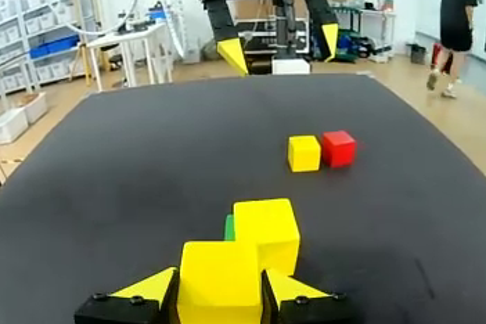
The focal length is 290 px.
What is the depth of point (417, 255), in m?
0.21
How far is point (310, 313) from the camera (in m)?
0.07
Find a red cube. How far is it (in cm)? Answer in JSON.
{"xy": [339, 147], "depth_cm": 31.7}
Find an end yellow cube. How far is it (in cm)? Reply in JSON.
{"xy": [302, 147], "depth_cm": 31.5}
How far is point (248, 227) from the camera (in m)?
0.14
